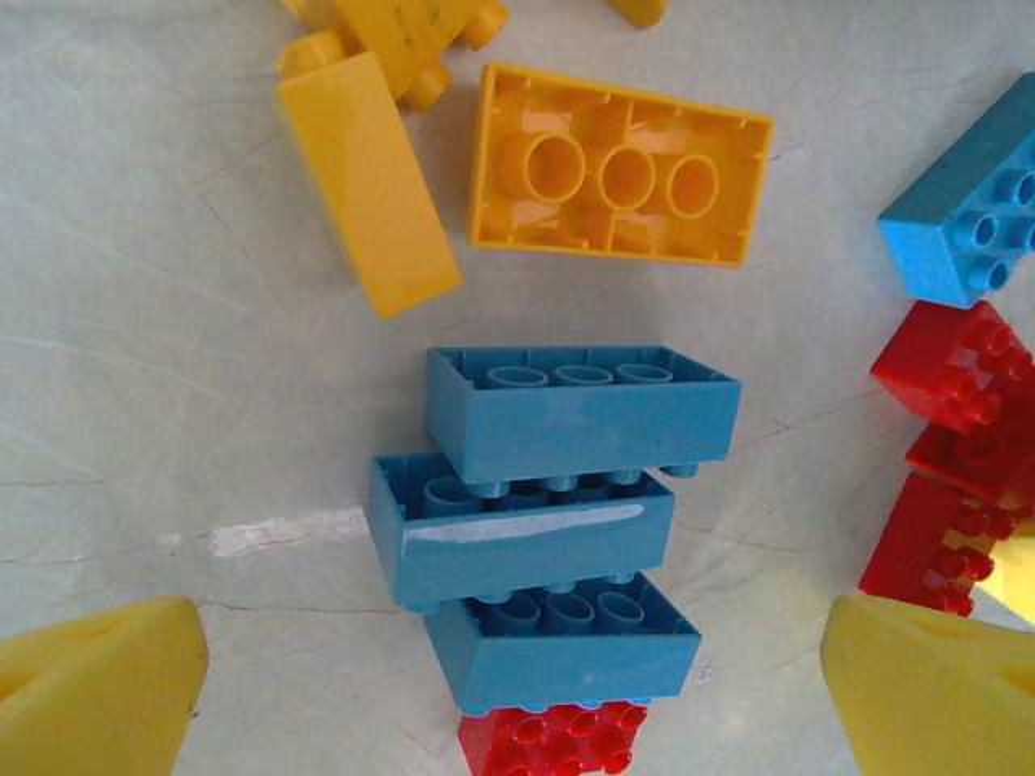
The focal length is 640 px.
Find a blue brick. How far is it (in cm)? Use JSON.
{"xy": [515, 653], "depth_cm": 14.1}
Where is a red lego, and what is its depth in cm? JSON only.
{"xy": [570, 739], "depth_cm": 17.2}
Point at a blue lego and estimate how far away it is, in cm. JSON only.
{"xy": [958, 230], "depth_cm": 16.5}
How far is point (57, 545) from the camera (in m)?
0.13
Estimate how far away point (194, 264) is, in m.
0.12
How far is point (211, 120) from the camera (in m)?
0.12
